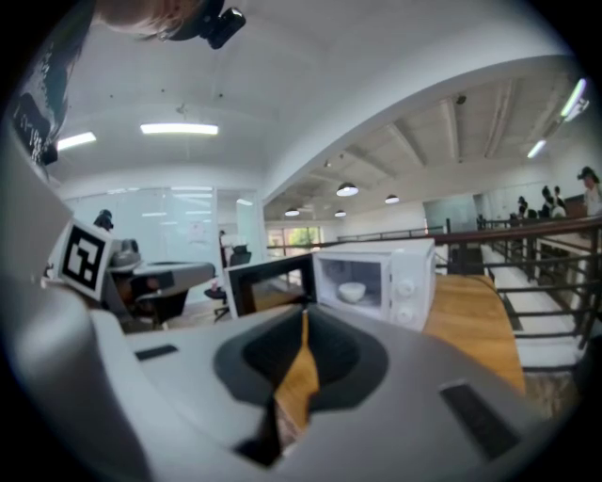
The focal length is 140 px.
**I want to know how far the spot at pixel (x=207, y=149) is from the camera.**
249 cm

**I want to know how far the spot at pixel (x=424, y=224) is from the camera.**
385 cm

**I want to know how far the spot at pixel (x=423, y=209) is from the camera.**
386 cm

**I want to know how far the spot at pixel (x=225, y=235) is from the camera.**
335 cm

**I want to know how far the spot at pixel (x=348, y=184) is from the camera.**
316 cm

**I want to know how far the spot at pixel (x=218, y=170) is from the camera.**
270 cm

